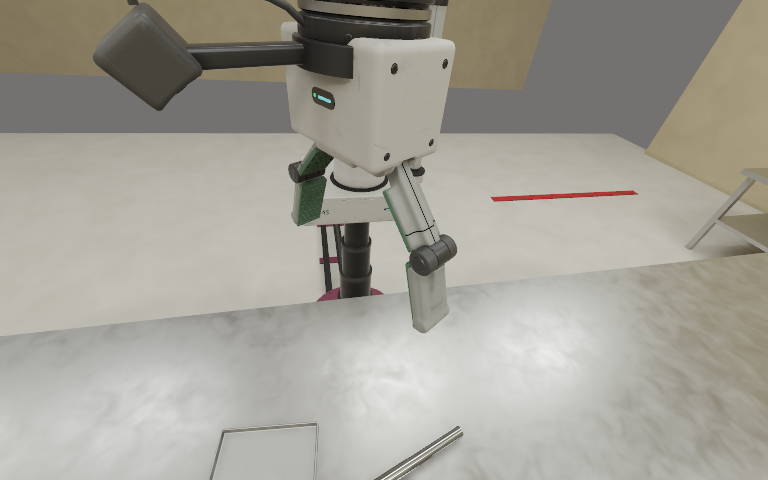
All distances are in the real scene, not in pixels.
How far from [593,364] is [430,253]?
32.60 inches

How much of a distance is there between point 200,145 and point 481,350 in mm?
3954

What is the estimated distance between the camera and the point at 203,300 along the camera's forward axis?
6.183ft

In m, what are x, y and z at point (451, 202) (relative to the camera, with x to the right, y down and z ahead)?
(0.665, -0.370, 3.014)

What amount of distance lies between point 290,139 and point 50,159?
236.4 cm

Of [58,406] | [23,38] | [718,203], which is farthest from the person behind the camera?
[23,38]

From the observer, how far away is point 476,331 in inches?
31.80

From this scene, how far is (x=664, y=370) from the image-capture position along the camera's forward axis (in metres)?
0.76

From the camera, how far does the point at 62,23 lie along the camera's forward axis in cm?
499.3

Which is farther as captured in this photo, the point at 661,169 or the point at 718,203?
the point at 661,169

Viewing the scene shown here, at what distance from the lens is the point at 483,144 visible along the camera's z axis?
14.124ft

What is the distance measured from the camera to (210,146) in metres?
3.59

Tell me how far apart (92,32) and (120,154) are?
3795 millimetres

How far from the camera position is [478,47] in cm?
648.8

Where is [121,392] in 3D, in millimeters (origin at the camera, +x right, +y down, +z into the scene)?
(-538, 313, 627)

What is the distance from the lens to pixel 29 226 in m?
2.28

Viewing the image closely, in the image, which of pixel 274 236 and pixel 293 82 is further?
pixel 274 236

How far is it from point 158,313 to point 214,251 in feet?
1.85

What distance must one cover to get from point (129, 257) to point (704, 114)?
20.358ft

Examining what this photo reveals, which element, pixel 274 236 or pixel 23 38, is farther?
pixel 23 38

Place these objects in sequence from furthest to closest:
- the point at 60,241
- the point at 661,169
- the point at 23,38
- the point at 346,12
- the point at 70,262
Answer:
1. the point at 23,38
2. the point at 661,169
3. the point at 60,241
4. the point at 70,262
5. the point at 346,12

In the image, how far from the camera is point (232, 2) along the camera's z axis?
5.25m

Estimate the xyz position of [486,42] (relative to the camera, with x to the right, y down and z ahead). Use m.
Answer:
(2.165, -4.172, 6.459)
